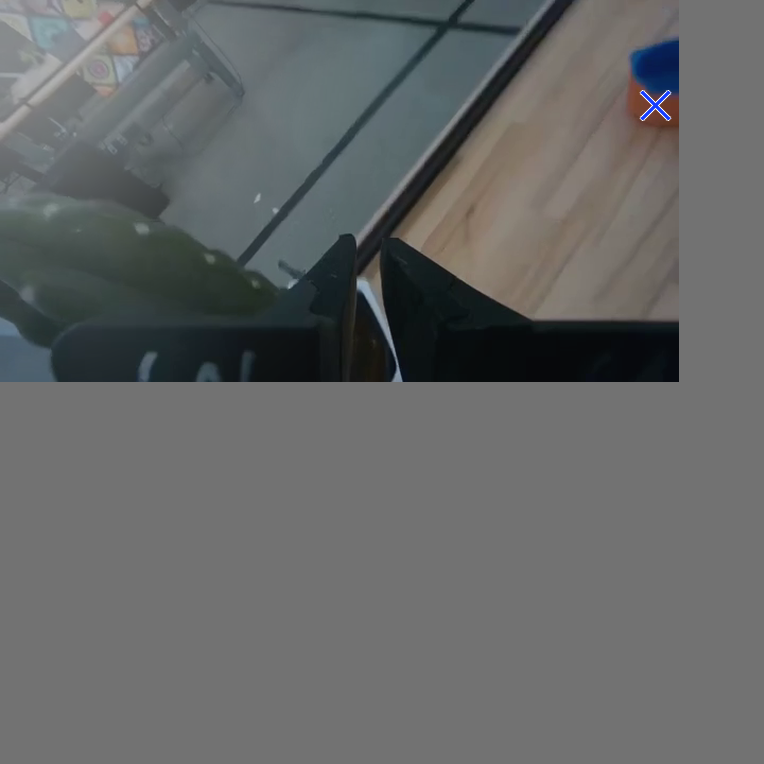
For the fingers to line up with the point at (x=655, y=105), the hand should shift 32 centimeters right.
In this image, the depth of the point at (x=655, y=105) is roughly 36 centimeters.
